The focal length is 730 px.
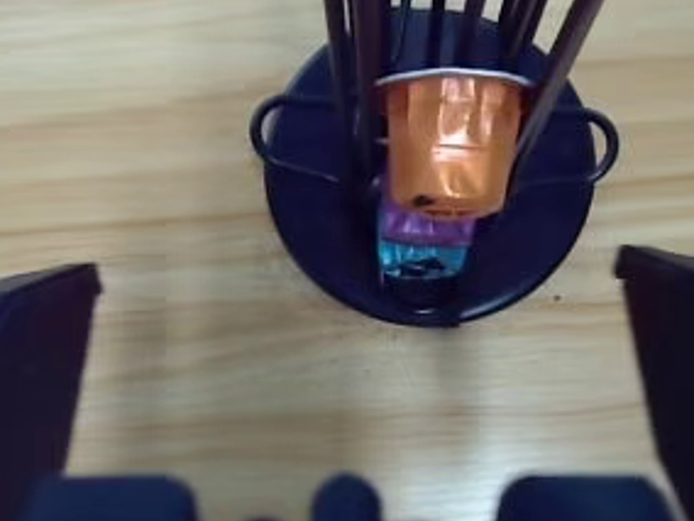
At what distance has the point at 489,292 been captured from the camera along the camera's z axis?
0.23 meters

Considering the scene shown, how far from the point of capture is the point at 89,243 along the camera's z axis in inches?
9.92

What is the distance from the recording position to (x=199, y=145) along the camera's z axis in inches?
10.20

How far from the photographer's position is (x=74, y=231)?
25.3 centimetres

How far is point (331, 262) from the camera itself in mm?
241

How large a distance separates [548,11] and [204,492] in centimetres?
20.5

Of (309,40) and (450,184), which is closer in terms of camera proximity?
(450,184)

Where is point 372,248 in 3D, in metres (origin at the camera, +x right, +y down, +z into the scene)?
(0.008, -0.004, 0.240)

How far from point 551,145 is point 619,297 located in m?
0.06

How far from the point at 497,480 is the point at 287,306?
89 millimetres

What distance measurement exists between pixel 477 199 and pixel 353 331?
3.70 inches

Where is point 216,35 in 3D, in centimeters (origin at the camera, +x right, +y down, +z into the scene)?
(-4.7, -8.1, 26.8)

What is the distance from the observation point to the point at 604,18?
264mm

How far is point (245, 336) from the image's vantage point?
0.24 metres

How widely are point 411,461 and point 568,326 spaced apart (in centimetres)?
6.8

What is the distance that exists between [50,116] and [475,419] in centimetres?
18.3

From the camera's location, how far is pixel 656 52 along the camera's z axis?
260mm

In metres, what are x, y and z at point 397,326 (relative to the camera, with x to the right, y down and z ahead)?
(0.017, 0.022, 0.241)

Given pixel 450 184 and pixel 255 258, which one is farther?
pixel 255 258

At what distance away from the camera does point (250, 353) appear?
241 mm
